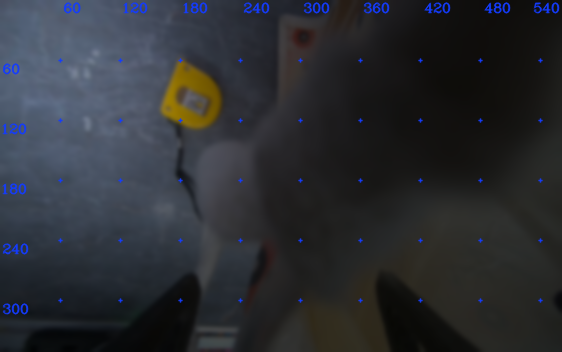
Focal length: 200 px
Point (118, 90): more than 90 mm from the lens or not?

Yes

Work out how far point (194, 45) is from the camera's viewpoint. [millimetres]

Approximately 221 mm

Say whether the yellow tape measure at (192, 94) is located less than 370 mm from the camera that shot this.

Yes

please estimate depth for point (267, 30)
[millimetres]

Approximately 236 mm

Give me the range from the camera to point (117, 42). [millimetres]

Approximately 204 mm

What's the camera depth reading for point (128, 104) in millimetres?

Approximately 218 mm

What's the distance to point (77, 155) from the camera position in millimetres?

Approximately 217 mm

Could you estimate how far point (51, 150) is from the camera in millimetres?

Approximately 210 mm

